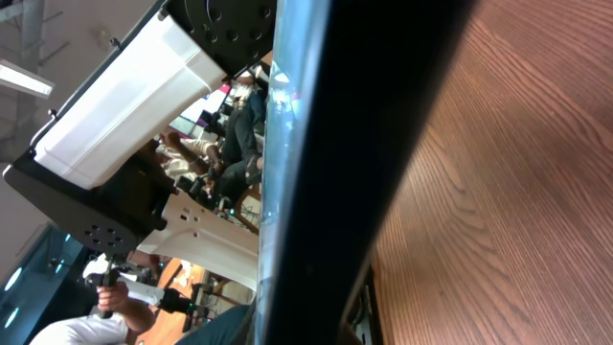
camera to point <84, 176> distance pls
0.269 m

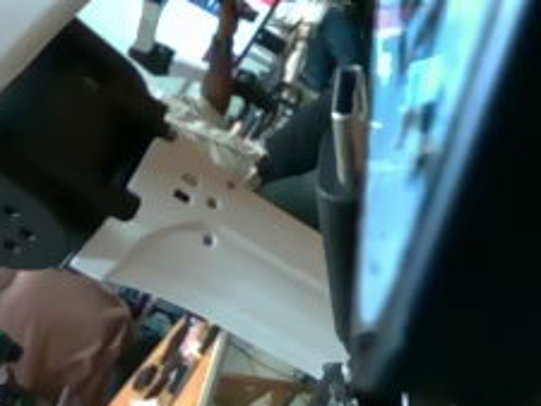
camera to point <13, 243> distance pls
0.352 m

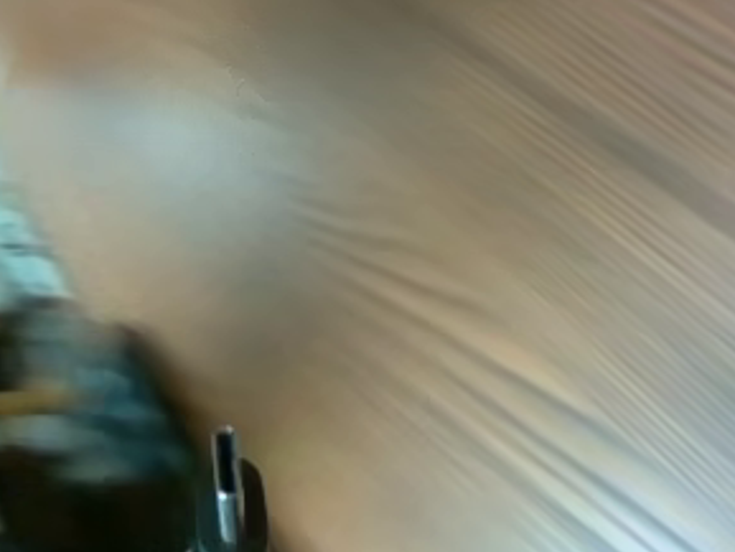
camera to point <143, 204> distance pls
0.587 m

